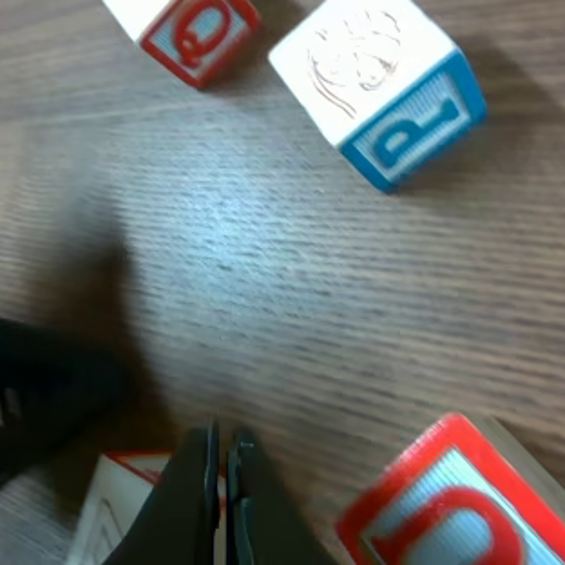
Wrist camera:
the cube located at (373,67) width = 2.9 cm.
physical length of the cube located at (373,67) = 4.2 cm.
